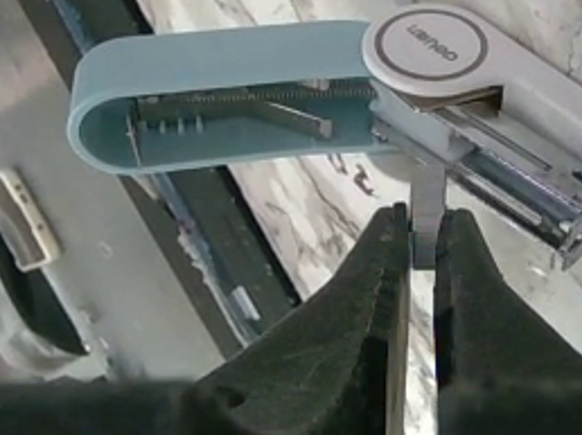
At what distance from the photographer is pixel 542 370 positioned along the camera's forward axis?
3.11 inches

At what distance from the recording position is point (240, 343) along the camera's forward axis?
1.404 feet

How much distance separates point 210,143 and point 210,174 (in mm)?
191

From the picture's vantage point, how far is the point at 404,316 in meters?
0.097

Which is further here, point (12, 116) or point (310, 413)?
point (12, 116)

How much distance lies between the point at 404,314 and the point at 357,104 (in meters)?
0.078

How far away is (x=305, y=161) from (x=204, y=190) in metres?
0.106

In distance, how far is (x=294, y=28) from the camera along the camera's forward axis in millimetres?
169

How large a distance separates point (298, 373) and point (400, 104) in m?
0.091

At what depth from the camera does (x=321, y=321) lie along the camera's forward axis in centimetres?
9.8

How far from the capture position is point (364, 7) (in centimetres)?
20.0

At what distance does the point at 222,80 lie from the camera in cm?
15.7

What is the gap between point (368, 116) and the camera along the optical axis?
0.170m

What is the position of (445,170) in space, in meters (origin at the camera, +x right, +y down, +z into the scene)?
(0.028, -0.009, 0.161)

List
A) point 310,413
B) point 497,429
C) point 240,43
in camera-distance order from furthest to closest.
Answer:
point 240,43, point 310,413, point 497,429

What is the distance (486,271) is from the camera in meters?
0.110

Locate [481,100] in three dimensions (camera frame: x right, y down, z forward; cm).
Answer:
(3.5, -2.1, 15.9)

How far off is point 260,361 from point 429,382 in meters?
0.017

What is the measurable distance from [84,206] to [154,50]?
421 millimetres

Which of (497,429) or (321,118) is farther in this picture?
(321,118)

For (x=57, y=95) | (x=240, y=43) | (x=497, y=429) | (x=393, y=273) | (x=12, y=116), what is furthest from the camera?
(x=12, y=116)

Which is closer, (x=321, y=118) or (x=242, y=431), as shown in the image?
(x=242, y=431)

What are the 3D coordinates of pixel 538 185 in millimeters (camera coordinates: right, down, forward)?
(43, -5, 149)
